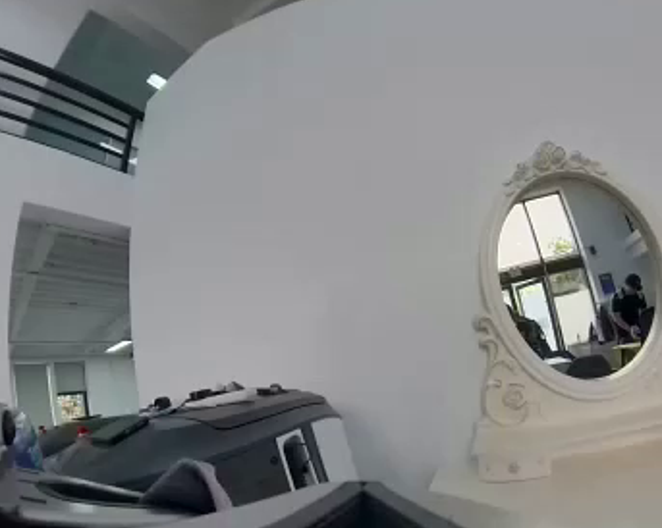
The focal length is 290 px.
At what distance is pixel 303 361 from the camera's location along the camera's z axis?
978 mm

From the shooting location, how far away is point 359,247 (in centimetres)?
96.2

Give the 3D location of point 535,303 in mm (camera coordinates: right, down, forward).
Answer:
(543, 81, 669)

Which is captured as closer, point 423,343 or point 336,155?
point 423,343

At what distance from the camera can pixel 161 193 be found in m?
1.761

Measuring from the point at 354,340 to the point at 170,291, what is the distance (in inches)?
43.29

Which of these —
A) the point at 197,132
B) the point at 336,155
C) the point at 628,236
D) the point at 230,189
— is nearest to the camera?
the point at 628,236

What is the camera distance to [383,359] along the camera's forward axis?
32.92 inches

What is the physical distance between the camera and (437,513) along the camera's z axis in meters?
0.061

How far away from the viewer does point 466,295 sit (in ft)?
2.504

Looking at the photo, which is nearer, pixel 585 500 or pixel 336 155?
pixel 585 500

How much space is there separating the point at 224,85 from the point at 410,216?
1.475 m

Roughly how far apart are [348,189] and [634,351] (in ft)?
3.273

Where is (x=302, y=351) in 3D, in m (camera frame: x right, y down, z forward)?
(-0.106, 0.302, 0.989)

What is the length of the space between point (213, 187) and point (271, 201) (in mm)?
437

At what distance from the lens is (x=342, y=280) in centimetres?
96.8

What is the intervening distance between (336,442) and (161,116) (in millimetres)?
2506

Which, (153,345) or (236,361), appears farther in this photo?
(153,345)

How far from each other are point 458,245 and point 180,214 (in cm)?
142.6

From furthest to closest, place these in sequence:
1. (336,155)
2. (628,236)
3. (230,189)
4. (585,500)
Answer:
(230,189) > (336,155) > (628,236) > (585,500)

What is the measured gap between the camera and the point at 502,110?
821 mm

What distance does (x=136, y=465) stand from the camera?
295 mm

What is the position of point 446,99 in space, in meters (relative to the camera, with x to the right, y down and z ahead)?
(0.367, -0.573, 0.926)
